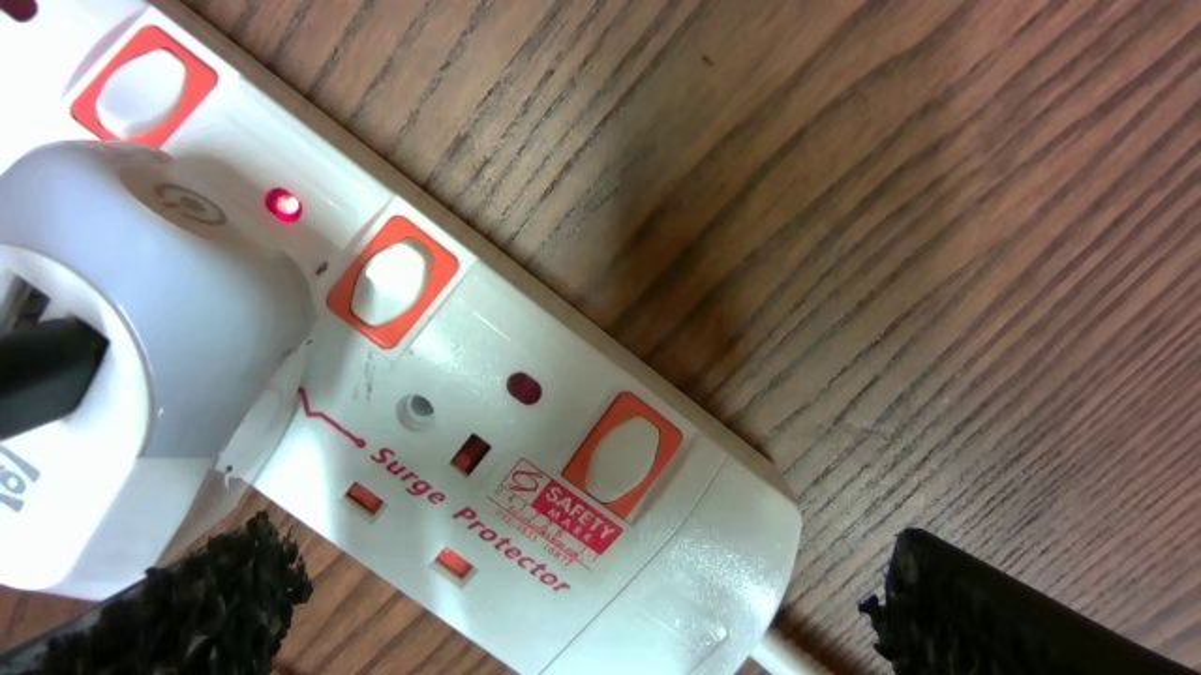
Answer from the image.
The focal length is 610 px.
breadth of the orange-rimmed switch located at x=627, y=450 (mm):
16
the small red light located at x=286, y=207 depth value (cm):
11
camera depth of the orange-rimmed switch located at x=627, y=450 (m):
0.12
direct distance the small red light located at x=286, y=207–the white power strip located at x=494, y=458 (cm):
6
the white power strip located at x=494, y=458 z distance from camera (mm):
117
